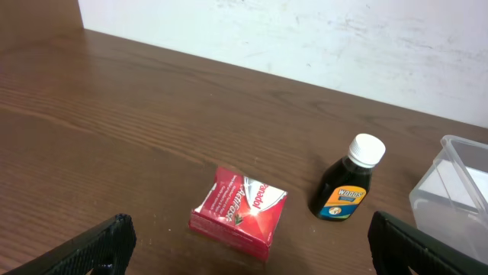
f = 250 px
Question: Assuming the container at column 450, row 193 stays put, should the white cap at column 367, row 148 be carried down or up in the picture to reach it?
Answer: down

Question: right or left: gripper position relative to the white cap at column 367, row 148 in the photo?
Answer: left

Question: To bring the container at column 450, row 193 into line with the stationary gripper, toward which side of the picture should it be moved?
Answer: left

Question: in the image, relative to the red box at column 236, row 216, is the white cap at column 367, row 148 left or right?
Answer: right

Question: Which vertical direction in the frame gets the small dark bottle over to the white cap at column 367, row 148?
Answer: up

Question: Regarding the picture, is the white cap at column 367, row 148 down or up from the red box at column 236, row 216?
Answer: up

